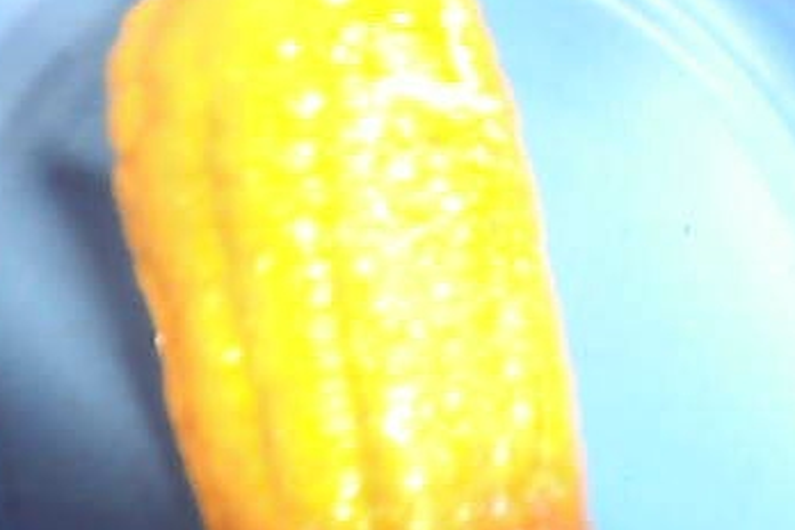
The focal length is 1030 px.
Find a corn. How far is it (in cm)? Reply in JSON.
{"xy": [325, 195], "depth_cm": 9.9}
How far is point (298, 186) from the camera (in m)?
0.099
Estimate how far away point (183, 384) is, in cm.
10.7
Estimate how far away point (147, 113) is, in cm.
10.3
